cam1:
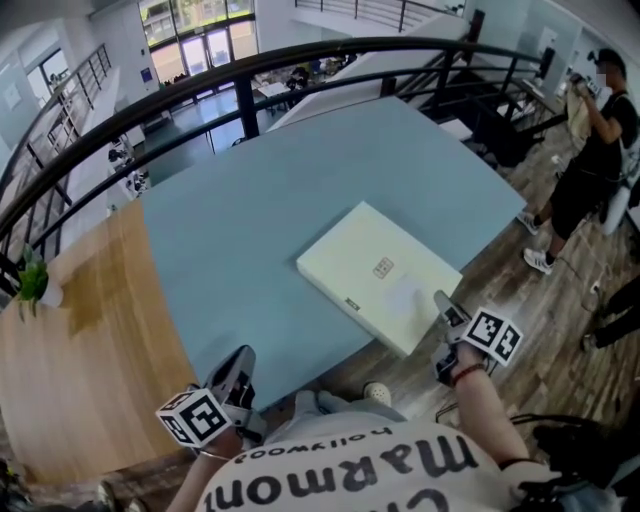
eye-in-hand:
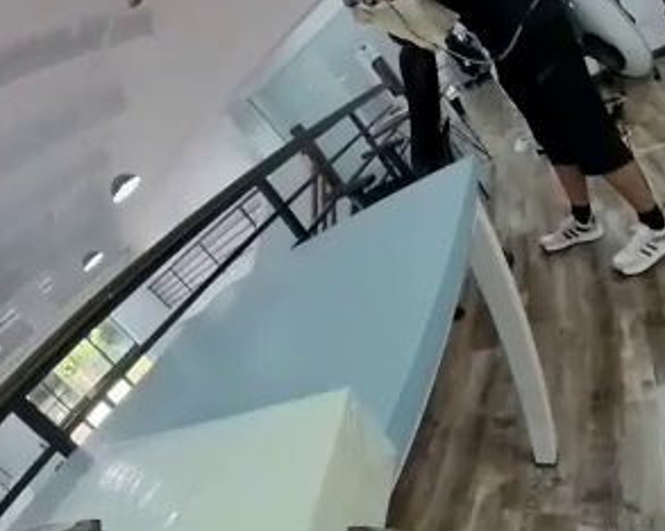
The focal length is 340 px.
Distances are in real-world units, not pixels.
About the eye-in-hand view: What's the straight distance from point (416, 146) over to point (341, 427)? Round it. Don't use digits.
one hundred thirty-two centimetres
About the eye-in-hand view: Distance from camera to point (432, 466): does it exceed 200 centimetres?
no
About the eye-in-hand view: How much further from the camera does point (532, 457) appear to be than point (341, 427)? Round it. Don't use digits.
sixty-eight centimetres
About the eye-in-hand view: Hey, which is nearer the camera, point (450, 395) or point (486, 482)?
point (486, 482)
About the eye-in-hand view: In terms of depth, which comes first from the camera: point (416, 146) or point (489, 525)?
point (489, 525)
